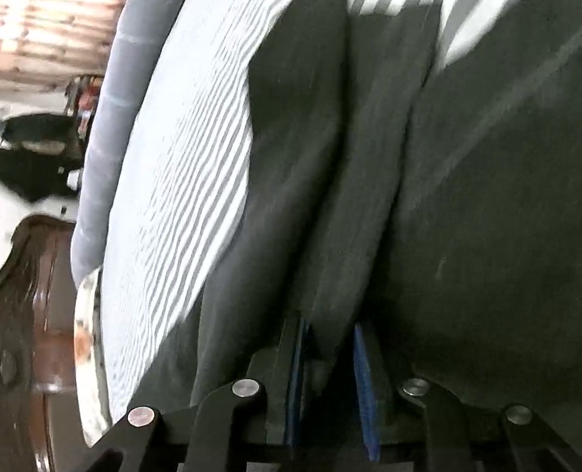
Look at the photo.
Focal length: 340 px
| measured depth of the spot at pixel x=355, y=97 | 5.0 in. |
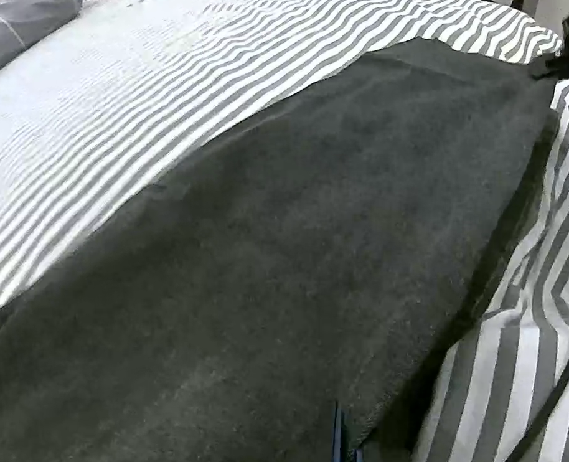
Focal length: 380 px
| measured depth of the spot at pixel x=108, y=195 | 10.0 in. |
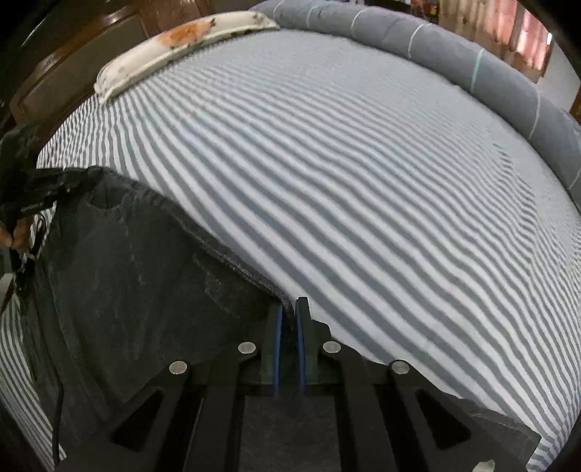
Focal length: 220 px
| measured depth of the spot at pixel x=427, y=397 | 2.0 in. |
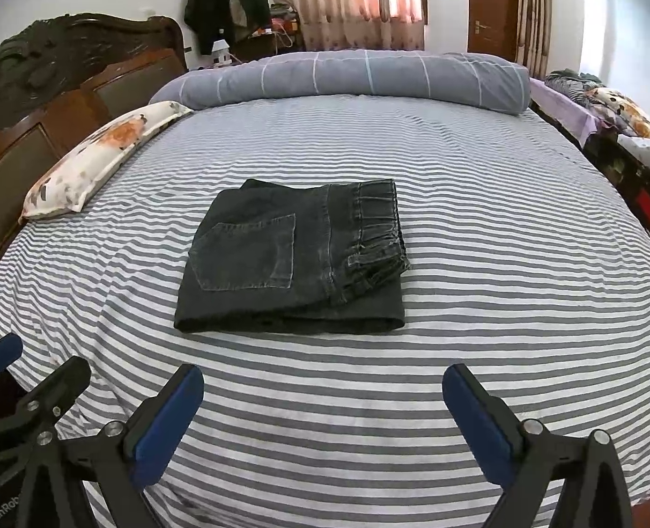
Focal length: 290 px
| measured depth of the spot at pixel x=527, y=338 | 10.4 in. |
